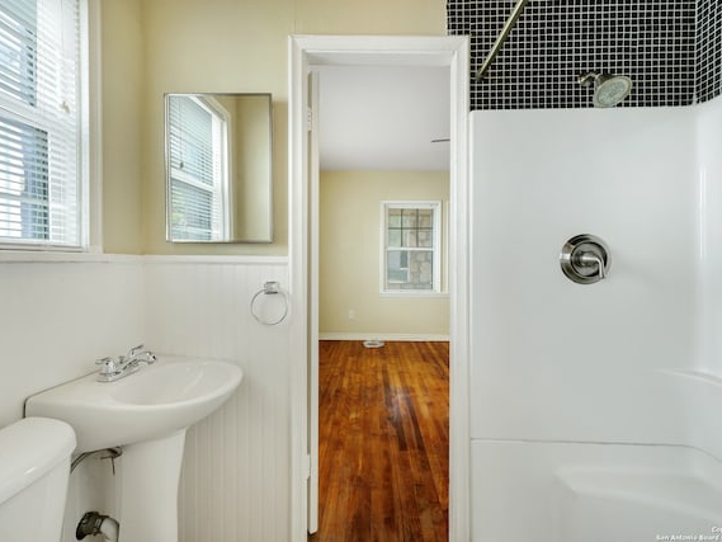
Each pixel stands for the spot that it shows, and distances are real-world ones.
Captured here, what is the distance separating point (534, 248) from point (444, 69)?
170 centimetres

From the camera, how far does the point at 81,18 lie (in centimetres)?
120

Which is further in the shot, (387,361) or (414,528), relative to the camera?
(387,361)

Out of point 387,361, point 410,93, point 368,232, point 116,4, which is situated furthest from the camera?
point 368,232

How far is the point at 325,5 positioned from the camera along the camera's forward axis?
55.6 inches

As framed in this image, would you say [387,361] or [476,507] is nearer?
[476,507]

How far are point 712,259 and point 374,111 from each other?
8.59 ft

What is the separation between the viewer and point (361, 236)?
5293 millimetres

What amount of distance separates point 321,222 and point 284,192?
12.4 feet

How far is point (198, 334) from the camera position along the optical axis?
1435mm

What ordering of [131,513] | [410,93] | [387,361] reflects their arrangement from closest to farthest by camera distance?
[131,513] < [410,93] < [387,361]

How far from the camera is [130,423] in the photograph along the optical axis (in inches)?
36.9

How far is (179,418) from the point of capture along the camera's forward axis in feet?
3.25

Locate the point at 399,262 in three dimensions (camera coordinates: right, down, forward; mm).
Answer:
(595, -141, 5503)

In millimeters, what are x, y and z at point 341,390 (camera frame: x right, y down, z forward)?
(-176, 1096, 3228)

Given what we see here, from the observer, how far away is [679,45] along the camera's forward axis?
4.24 feet

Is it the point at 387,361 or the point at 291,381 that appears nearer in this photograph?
the point at 291,381

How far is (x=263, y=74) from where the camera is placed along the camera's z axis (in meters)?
1.43

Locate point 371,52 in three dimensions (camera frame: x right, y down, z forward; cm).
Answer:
(4, -87, 139)

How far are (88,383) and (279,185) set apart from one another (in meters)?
0.93

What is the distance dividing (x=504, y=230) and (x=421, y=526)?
1.35 metres

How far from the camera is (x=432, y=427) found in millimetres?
2497

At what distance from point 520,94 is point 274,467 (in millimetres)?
1765
